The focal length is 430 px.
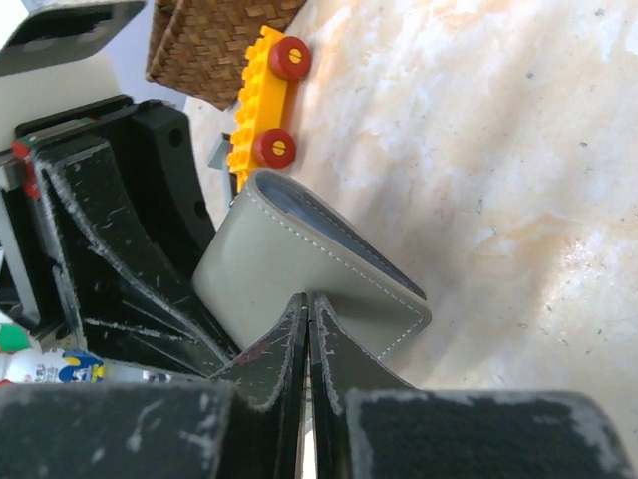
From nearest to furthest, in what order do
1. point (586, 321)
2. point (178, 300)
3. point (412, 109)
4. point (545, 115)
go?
point (586, 321)
point (545, 115)
point (178, 300)
point (412, 109)

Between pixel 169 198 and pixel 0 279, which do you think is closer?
pixel 169 198

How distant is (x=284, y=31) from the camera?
0.346m

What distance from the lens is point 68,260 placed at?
0.521ft

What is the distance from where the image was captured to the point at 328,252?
0.140 metres

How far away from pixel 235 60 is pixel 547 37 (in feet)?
0.902

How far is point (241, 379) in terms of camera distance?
7.8 cm

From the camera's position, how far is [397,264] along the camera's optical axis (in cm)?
19.6

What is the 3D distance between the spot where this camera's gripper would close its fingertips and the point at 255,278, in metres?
0.021

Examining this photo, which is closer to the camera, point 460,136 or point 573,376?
point 573,376

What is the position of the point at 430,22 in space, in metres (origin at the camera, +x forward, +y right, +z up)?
(0.204, 0.053, 0.103)

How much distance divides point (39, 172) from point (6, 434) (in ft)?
0.423

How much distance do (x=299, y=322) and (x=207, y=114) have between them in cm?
43.1

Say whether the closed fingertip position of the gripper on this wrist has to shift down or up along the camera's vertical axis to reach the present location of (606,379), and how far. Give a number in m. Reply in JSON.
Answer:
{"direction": "down", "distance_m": 0.018}

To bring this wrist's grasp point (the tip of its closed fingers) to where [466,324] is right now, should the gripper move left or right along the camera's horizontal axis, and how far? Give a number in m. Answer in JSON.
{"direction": "right", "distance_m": 0.058}

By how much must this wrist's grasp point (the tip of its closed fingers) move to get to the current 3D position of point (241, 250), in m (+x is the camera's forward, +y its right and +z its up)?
(0.000, -0.023, 0.018)

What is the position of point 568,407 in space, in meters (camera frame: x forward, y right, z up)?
(0.033, 0.019, -0.013)

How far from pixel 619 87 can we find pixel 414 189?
8.5 cm

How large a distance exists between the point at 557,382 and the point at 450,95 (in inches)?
4.76

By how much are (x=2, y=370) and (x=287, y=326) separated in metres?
0.739

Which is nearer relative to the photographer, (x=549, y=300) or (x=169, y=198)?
(x=549, y=300)

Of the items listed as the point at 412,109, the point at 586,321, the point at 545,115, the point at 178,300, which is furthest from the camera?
the point at 412,109

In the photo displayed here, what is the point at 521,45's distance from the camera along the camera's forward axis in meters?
0.159

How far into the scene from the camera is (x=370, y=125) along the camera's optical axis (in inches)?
9.04

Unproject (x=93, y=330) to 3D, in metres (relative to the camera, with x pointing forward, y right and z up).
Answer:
(0.184, -0.097, -0.039)

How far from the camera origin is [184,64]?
0.366 m

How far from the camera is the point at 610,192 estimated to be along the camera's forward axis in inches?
4.94
